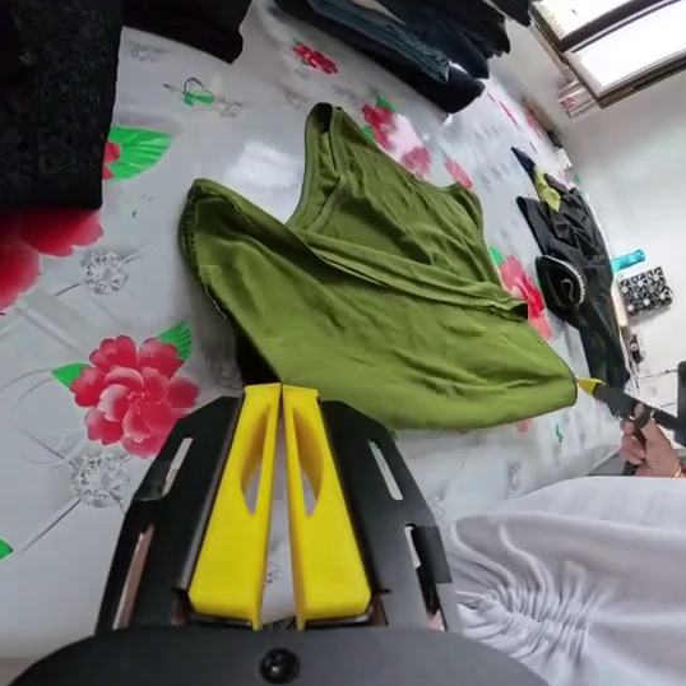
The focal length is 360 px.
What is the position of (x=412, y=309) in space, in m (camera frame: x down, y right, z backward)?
(-0.036, 0.073, -0.376)

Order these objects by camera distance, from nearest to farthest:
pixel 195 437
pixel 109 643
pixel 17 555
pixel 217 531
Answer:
1. pixel 109 643
2. pixel 217 531
3. pixel 195 437
4. pixel 17 555

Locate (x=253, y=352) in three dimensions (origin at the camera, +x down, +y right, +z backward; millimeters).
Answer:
(6, -65, -256)

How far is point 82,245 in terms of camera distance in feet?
0.647

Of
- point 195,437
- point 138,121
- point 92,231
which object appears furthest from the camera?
point 138,121

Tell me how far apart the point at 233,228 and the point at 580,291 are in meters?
0.733

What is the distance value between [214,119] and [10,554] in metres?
0.389

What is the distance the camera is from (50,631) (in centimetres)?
11.0

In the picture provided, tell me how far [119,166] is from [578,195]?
1448mm

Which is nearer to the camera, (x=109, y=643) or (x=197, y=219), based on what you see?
(x=109, y=643)

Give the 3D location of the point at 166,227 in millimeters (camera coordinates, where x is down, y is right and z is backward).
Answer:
(-90, -128, -241)

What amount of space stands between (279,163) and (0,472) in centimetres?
34.8

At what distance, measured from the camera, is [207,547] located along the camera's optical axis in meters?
0.062

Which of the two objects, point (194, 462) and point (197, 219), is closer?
point (194, 462)

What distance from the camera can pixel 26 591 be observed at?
11.2cm

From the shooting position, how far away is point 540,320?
2.143ft

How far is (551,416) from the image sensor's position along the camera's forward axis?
57.4 centimetres

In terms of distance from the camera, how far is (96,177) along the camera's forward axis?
0.192 m

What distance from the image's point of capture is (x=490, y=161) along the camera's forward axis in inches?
31.10

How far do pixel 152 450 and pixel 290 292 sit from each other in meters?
0.162

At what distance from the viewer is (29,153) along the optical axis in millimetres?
139

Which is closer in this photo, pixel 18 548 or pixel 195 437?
pixel 195 437

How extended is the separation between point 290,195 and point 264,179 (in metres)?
0.029
